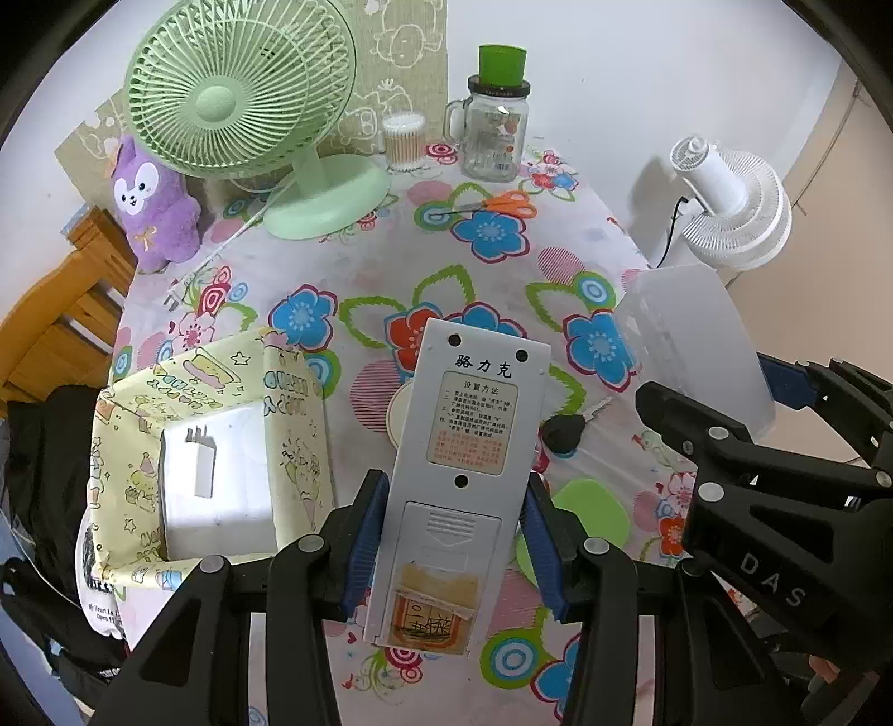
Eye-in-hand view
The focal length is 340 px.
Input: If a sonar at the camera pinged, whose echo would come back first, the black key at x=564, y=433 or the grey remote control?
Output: The grey remote control
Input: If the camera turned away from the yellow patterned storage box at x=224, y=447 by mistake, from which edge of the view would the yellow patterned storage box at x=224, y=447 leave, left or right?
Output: Left
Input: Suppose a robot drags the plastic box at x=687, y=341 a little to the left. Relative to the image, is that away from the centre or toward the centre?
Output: Toward the centre
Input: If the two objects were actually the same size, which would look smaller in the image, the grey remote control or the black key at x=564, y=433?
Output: The black key
